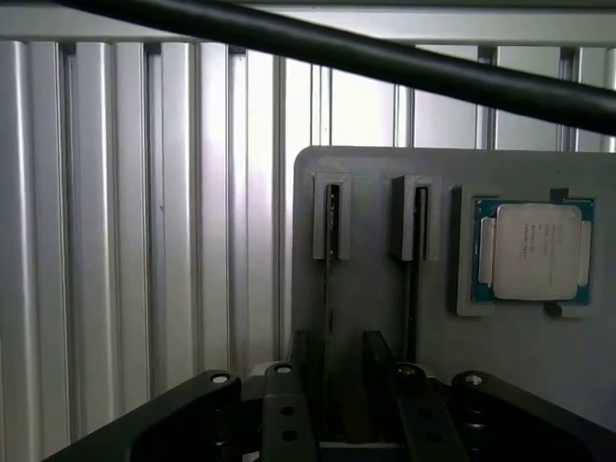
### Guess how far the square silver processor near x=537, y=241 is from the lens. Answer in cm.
16.3

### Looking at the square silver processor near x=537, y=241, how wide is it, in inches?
1.5

